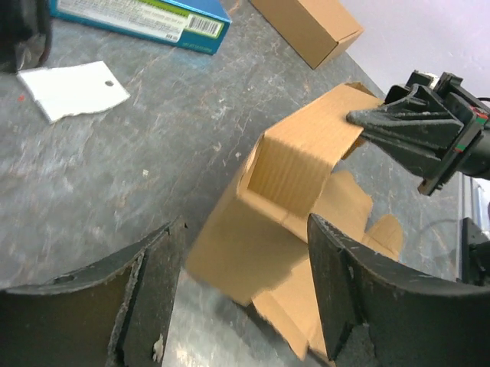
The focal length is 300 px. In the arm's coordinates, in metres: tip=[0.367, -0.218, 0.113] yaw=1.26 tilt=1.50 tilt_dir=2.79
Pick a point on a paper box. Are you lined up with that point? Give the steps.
Paper box: at (249, 251)
Going straight down, the gripper lands at: (193, 268)
Offset right in the picture: about 0.023 m
Offset up in the picture: about 0.003 m
Picture right, in the arm's axes = (cos(yaw), sin(yaw)) = (cos(1.26), sin(1.26)) = (0.306, 0.952)
Picture up, in the arm's axes = (-sin(yaw), cos(yaw)) = (-0.952, 0.306)
Move = offset right * picture right + offset up * picture up = 0.023 * (0.306, 0.952) + 0.003 * (-0.952, 0.306) = (0.004, 0.023) m
Target = tip + move = (0.367, -0.218) + (0.004, 0.023) = (0.371, -0.195) m
Distance to move = sqrt(0.004^2 + 0.023^2) = 0.023 m
Lined up (within 0.02 m)? 0.023 >= 0.02, so no
